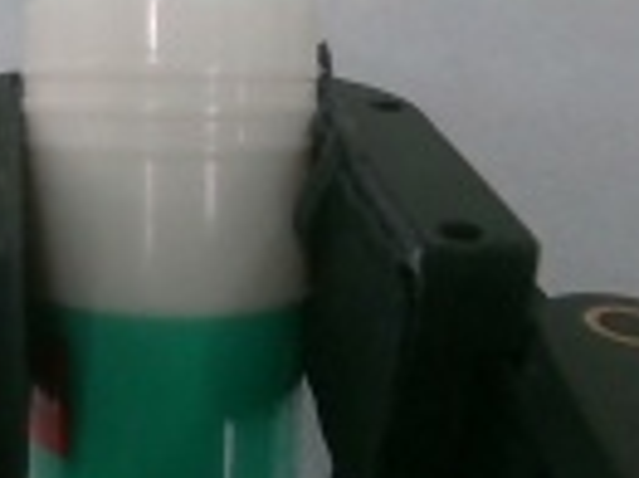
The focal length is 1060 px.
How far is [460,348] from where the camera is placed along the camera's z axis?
0.272 ft

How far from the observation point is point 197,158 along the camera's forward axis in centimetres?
8.8

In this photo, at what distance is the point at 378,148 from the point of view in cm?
9.3

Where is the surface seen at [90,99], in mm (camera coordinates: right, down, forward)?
(-19, -12, 86)

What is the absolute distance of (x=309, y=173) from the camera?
0.315 feet

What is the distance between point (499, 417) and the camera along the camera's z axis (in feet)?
0.281

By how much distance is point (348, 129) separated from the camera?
95 millimetres

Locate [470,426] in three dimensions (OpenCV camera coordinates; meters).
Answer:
(0.011, 0.015, 0.086)

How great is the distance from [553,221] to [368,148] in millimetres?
32

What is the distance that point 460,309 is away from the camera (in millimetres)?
82

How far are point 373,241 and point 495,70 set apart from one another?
3.6 centimetres

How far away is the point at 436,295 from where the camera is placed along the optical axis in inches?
3.17

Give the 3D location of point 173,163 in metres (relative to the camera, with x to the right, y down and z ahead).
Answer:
(-0.012, -0.006, 0.088)

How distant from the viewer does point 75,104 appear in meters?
0.087

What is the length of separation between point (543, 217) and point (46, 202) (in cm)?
5.3
